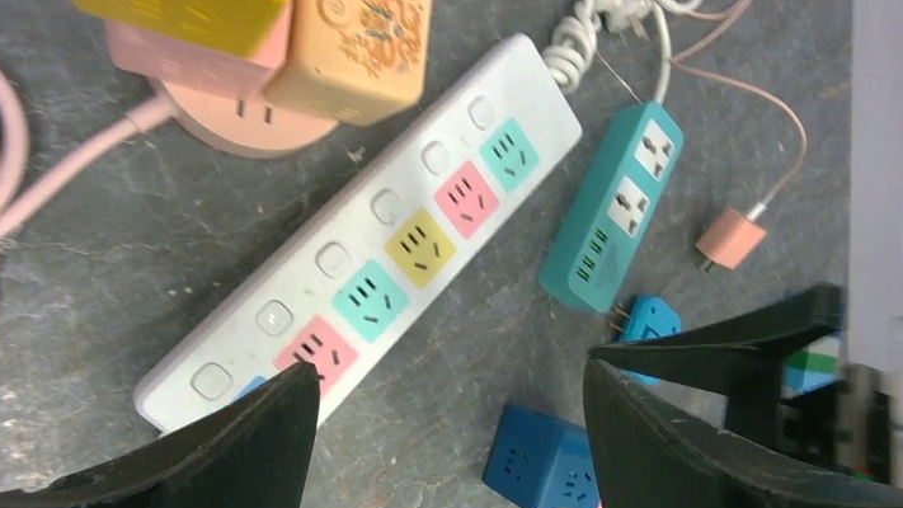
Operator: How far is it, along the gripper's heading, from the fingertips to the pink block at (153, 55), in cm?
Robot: approximately 12.3 cm
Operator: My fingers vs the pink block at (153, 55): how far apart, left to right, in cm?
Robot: left 11.1 cm
